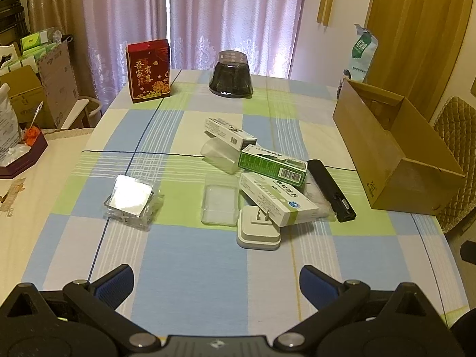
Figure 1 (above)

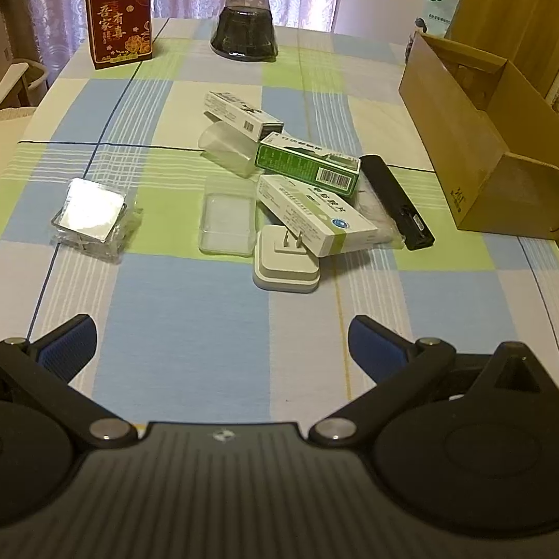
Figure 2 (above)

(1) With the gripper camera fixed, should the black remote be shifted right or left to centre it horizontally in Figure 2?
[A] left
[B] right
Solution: A
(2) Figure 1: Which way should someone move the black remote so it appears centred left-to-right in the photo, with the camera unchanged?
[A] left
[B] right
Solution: A
